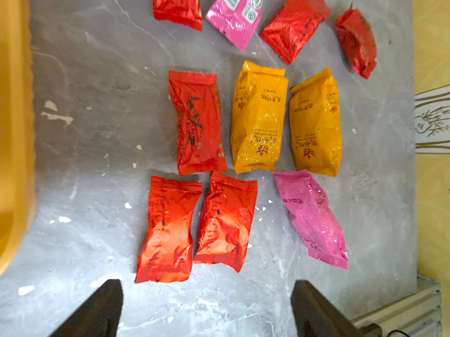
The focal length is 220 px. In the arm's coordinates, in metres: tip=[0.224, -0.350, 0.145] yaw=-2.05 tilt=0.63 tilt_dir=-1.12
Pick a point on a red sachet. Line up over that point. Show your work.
Red sachet: at (194, 91)
Where the gripper would land: (153, 230)
Error right in the image ≈ 0.041 m
Error up in the image ≈ 0.126 m
Image right, in the arm's axes = (cos(yaw), sin(yaw)) = (cos(-2.05), sin(-2.05)) = (-0.461, -0.887)
Image up, in the arm's axes = (-sin(yaw), cos(yaw)) = (0.887, -0.461)
Move = error right · image right + error up · image up = 0.041 · (-0.461, -0.887) + 0.126 · (0.887, -0.461) = (0.093, -0.094) m
New position = tip + move = (0.224, -0.350) + (0.093, -0.094) = (0.317, -0.444) m
Distance to move = √(0.093² + (-0.094)²) = 0.132 m
Lined up to begin with (within 0.02 m)? 0.132 ≥ 0.02, so no
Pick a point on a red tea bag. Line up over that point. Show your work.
Red tea bag: at (231, 200)
Where the gripper would land: (153, 230)
Error right in the image ≈ 0.081 m
Error up in the image ≈ 0.023 m
Image right, in the arm's axes = (cos(yaw), sin(yaw)) = (cos(-2.05), sin(-2.05)) = (-0.461, -0.887)
Image up, in the arm's axes = (-sin(yaw), cos(yaw)) = (0.887, -0.461)
Move = error right · image right + error up · image up = 0.081 · (-0.461, -0.887) + 0.023 · (0.887, -0.461) = (-0.017, -0.082) m
New position = tip + move = (0.224, -0.350) + (-0.017, -0.082) = (0.207, -0.432) m
Distance to move = √((-0.017)² + (-0.082)²) = 0.084 m
Lined up to begin with (within 0.02 m)? 0.084 ≥ 0.02, so no
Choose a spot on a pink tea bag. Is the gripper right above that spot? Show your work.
Pink tea bag: at (302, 194)
Where the gripper would land: (153, 230)
Error right in the image ≈ 0.162 m
Error up in the image ≈ 0.026 m
Image right, in the arm's axes = (cos(yaw), sin(yaw)) = (cos(-2.05), sin(-2.05)) = (-0.461, -0.887)
Image up, in the arm's axes = (-sin(yaw), cos(yaw)) = (0.887, -0.461)
Move = error right · image right + error up · image up = 0.162 · (-0.461, -0.887) + 0.026 · (0.887, -0.461) = (-0.052, -0.156) m
New position = tip + move = (0.224, -0.350) + (-0.052, -0.156) = (0.172, -0.506) m
Distance to move = √((-0.052)² + (-0.156)²) = 0.164 m
Lined up (within 0.02 m)? 0.164 ≥ 0.02, so no
